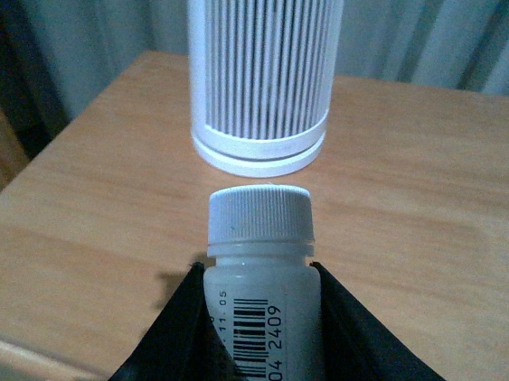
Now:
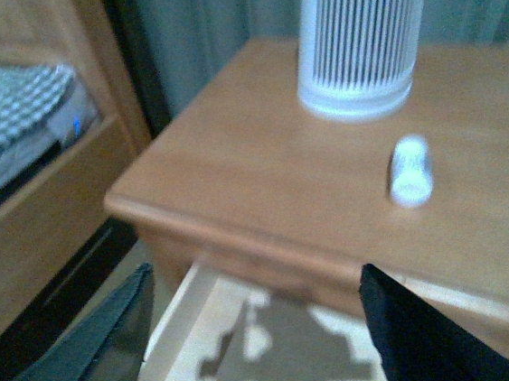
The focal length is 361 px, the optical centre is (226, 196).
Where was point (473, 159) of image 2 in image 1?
[399, 240]
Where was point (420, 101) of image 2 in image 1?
[337, 150]
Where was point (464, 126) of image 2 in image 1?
[387, 189]
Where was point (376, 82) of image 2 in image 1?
[284, 130]
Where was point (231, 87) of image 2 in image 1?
[110, 117]
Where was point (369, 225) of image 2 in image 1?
hidden
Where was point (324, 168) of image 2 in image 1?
hidden
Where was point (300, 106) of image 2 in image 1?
[194, 150]
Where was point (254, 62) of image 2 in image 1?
[143, 83]
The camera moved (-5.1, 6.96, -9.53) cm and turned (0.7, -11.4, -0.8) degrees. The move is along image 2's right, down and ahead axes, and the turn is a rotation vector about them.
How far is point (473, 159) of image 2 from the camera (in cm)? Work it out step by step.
Same point in image 1: (399, 240)
Lens distortion: small
Corrected for the turn = (399, 240) rotated by (-0.7, 11.4, 0.8) degrees = (498, 254)
Shift in y = 254 - 159 = 95 px
Pixels from centre = 254 - 196 = 58 px
Depth = (focal length * move down - pixels from centre * move ahead) / shift = (361 * 6.96 - 58 * (-9.53)) / 95 = (2512.56 - (-552.74)) / 95 = 3065.3 / 95 = 32.3 cm
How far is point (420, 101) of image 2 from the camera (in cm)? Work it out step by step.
Same point in image 1: (337, 150)
Lens distortion: small
Corrected for the turn = (337, 150) rotated by (-0.7, 11.4, 0.8) degrees = (422, 153)
Shift in y = 153 - 101 = 52 px
Pixels from centre = 153 - 196 = -43 px
Depth = (focal length * move down - pixels from centre * move ahead) / shift = (361 * 6.96 - (-43) * (-9.53)) / 52 = (2512.56 - 409.79) / 52 = 2102.77 / 52 = 40.4 cm
